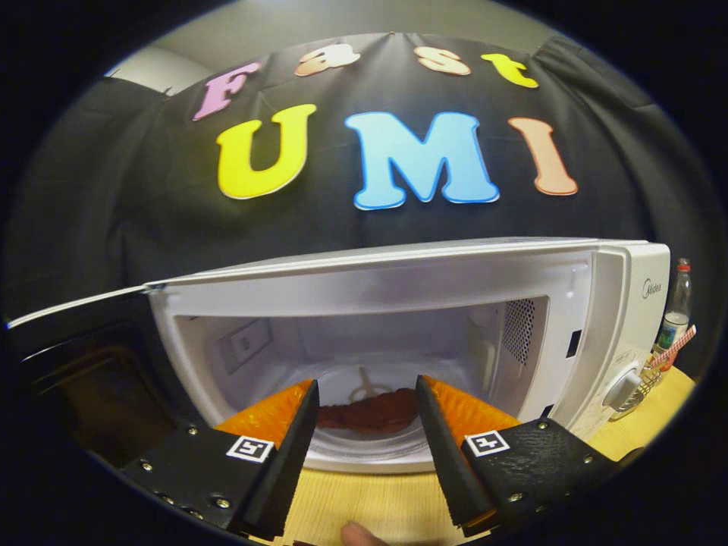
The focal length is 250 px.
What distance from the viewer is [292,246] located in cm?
54.3

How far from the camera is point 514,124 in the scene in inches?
17.97

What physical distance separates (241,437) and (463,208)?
1.816ft

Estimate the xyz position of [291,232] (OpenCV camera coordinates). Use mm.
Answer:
(-164, -107, 541)

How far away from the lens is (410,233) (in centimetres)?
51.1

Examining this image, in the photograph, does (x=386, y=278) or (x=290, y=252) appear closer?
(x=386, y=278)

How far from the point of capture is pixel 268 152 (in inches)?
21.15

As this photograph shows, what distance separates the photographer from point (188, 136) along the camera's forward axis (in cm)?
55.4

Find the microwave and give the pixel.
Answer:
(601, 333)

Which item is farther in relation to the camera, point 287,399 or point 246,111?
point 246,111

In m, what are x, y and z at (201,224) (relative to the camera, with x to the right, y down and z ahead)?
(-0.441, -0.157, 0.561)

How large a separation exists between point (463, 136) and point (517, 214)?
0.25m

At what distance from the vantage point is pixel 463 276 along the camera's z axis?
0.11 metres

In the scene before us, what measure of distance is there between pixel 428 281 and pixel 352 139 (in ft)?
1.80

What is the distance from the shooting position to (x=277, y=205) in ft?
1.77

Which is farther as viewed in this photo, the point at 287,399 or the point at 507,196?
the point at 507,196

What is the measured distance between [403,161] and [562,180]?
16.92 inches

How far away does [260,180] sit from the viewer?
0.54 meters
